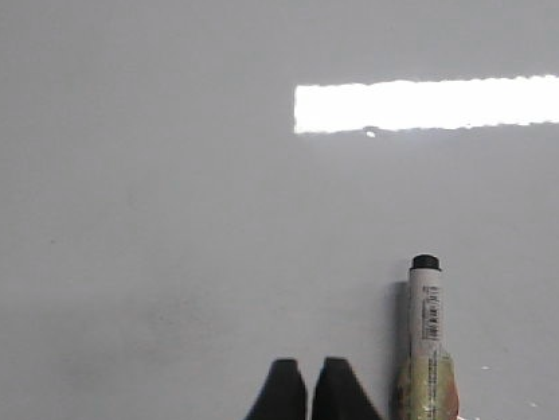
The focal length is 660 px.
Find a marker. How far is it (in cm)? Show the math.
Location: (426, 380)
Endpoints: (400, 371), (452, 366)
Apparent span = √((452 − 400)² + (371 − 366)²) = 52 px
Actual span ≈ 2.5 cm
Distance = focal length × actual span ÷ apparent span = 660 × 2.5 ÷ 52 = 31.7 cm
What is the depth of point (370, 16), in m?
0.377
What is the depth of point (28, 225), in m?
0.331
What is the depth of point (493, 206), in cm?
35.7
